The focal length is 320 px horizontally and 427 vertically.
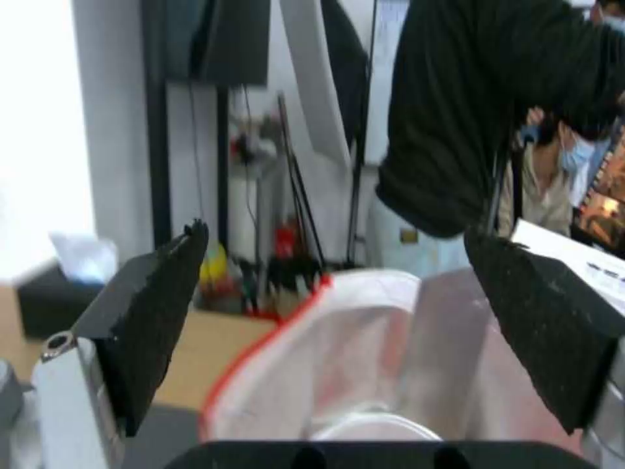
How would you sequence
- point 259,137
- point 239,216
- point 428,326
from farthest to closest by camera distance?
point 259,137 → point 239,216 → point 428,326

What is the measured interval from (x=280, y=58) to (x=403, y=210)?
212.6cm

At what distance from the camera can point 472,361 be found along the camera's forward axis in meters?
0.340

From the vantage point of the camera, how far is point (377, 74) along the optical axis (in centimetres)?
245.2

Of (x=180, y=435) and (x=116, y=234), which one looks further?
(x=116, y=234)

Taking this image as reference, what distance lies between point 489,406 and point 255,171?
1.646m

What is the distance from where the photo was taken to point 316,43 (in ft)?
4.689

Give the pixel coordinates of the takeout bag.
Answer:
(364, 365)

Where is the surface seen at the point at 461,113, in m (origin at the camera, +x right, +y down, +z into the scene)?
(0.381, -0.242, 0.821)

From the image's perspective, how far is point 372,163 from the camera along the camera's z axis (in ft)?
8.585

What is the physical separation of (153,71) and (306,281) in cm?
166.8

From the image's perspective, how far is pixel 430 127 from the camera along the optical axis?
2.793 feet

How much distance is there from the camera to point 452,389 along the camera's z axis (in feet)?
1.143

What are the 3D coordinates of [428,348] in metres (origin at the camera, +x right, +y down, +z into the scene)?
(0.117, 0.089, 0.329)

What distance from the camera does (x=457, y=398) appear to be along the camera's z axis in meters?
0.352

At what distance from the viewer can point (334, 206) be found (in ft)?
9.742

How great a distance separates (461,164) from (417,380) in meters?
0.640

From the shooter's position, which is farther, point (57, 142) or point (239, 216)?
point (239, 216)
